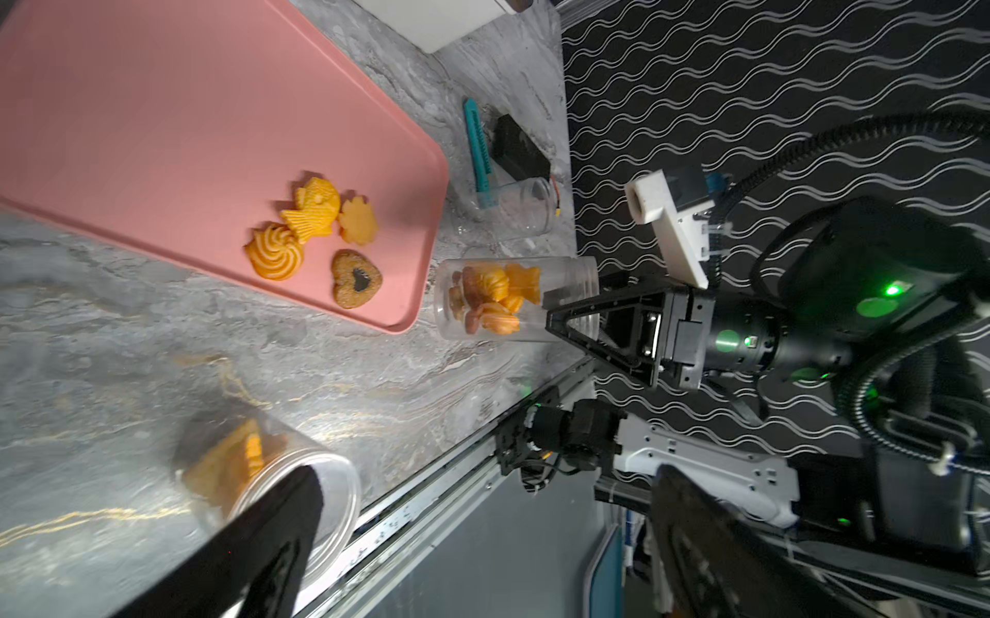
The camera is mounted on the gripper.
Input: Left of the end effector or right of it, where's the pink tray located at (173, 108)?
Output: left
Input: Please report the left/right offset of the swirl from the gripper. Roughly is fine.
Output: 0.16 m left
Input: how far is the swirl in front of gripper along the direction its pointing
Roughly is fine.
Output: around 0.19 m
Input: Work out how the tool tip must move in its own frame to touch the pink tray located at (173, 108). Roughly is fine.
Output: 0.21 m left, 0.09 m up and 0.19 m forward
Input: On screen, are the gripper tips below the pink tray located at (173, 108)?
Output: yes
